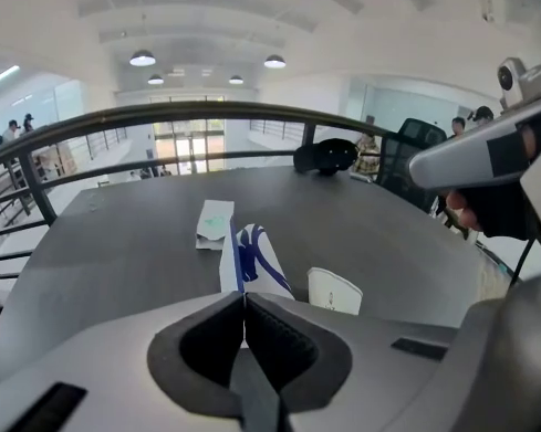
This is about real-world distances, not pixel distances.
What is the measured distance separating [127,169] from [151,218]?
1.418 feet

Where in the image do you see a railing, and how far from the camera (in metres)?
[163,112], 0.489 metres

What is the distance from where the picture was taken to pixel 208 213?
326 millimetres

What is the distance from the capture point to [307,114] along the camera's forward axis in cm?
81.8

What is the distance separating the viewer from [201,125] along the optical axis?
18.967 feet

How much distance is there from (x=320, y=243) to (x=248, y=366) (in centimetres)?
25.7

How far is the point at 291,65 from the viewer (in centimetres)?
412.8

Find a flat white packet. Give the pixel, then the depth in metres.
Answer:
[212,222], 0.307 metres

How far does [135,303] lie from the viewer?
0.18 metres

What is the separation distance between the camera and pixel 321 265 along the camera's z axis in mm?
296

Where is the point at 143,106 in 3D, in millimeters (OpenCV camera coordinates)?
(-462, -417, 445)

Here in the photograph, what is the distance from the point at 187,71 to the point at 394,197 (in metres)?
6.66

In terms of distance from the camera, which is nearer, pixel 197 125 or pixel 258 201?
pixel 258 201

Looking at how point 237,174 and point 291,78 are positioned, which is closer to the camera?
point 237,174

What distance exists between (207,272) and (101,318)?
0.577 feet

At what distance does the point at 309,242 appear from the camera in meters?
0.34

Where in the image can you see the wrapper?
(251, 253)

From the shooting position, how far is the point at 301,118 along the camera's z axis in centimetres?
81.6

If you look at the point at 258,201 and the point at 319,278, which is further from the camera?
the point at 258,201

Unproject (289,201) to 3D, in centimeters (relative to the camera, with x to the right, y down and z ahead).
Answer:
(5.5, -4.2, 49.0)
